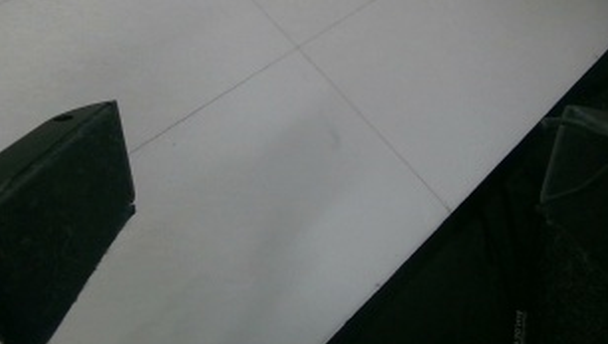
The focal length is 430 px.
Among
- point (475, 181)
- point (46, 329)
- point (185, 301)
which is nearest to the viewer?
point (46, 329)

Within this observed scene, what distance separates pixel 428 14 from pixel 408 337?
0.17 meters

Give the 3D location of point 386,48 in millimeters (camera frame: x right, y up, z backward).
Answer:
(43, 64, -222)

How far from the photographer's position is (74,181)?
0.07m

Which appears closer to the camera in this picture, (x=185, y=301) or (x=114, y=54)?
(x=185, y=301)

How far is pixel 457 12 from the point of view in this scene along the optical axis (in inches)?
9.52

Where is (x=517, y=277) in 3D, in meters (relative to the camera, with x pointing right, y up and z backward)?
(0.096, -0.047, -0.193)

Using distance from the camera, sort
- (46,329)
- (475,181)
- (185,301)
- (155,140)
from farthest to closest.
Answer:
(475,181), (155,140), (185,301), (46,329)

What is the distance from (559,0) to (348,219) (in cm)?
20.7

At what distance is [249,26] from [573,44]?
0.19 meters

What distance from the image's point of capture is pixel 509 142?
216mm

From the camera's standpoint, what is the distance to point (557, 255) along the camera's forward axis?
194mm

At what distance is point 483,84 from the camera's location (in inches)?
8.91

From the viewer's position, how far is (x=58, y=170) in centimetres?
6.8

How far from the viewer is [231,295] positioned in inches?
6.35

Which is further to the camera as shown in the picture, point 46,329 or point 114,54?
point 114,54

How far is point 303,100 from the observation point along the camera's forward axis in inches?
7.85

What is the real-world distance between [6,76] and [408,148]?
0.17 metres

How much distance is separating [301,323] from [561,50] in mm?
217

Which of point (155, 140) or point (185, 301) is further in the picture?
point (155, 140)

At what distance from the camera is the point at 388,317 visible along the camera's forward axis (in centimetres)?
17.2

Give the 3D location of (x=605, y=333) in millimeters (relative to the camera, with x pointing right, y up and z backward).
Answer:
(122, -65, -174)
